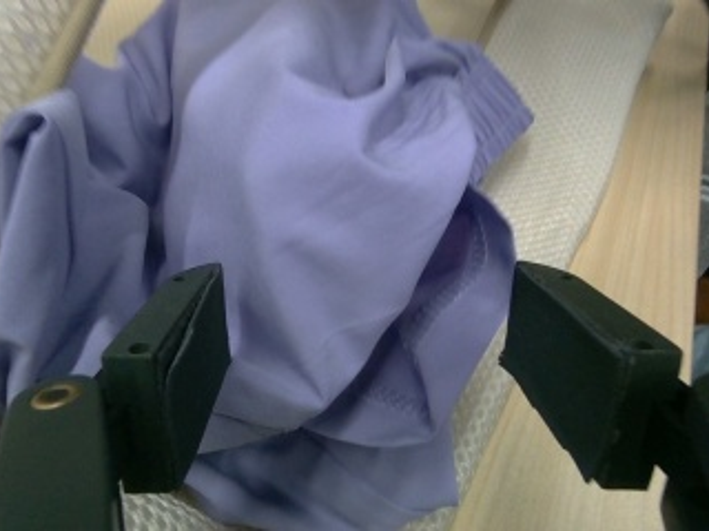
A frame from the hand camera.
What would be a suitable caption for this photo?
A robot gripper is poised over a crumpled piece of clothing.
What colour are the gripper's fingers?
Black or very dark
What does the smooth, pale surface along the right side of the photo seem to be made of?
It seems to be made of light-coloured wood.
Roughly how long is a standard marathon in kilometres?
A standard marathon is about 42.2 kilometres long.
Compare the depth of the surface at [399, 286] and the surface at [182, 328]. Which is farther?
The surface at [399, 286] lies farther out.
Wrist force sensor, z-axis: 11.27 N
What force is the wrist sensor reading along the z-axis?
The wrist sensor reads 11.27 N along the z-axis.
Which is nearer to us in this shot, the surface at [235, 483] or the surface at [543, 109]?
The surface at [235, 483], I think.
